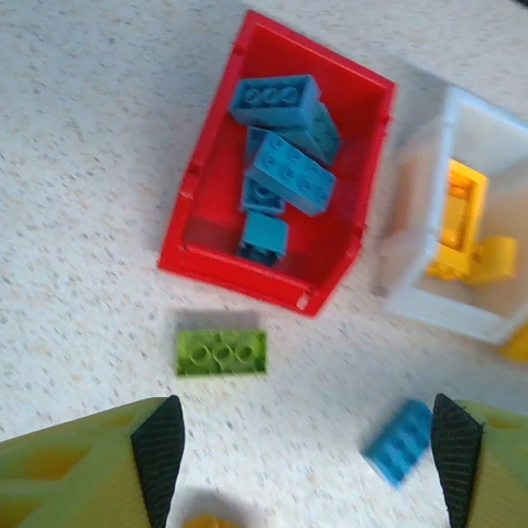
1. Which side of the blue lego at x=394, y=453, right or left, should a spoon go if it must sit between the blue lego at x=394, y=453 and the green brick at x=206, y=352 in the picture?
[A] right [B] left
[B]
2. Reading the image line by line, starting at the top like a page of text, which of the blue brick at x=266, y=101 or the blue lego at x=394, y=453 comes earlier?
[A] the blue lego [B] the blue brick
[B]
3. Scanning upward from the bottom edge of the image, which of the green brick at x=206, y=352 or the blue brick at x=266, y=101 do you hit first?
[A] the blue brick [B] the green brick
[B]
4. Rotate the picture 90 degrees anticlockwise: which edge, bottom or top, is the blue lego at x=394, y=453 now closer to?
[A] top [B] bottom
[A]
5. Cutting away the image from the top down, is the blue lego at x=394, y=453 gone before the green brick at x=206, y=352?
[A] yes [B] no
[B]
